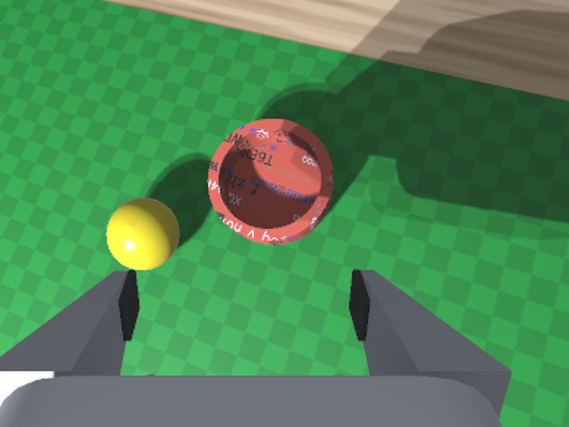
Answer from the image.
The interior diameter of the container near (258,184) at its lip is 0.042 m.
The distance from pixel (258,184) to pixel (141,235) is 0.055 m.
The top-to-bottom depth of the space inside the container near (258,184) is 0.016 m.
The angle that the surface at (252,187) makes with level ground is 0 degrees.
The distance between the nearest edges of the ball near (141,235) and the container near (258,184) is 0.018 m.
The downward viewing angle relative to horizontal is 76 degrees.
